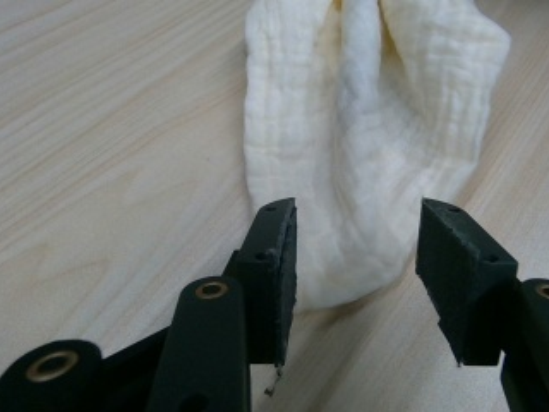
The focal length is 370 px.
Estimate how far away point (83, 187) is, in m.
0.14
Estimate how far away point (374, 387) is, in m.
0.12
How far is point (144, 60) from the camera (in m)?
0.18
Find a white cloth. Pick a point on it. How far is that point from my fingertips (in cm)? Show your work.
Where the fingertips would meet: at (357, 230), depth: about 11.4 cm
White cloth: at (362, 59), depth: about 14.7 cm
Forward = object depth - fingertip depth = 14.7 - 11.4 = 3.3 cm
Right of the fingertips: about 0.5 cm
Down from the fingertips: about -6.6 cm
Distance = sqrt(forward^2 + right^2 + down^2) = sqrt(3.3^2 + 0.5^2 + (-6.6)^2) = 7.4 cm
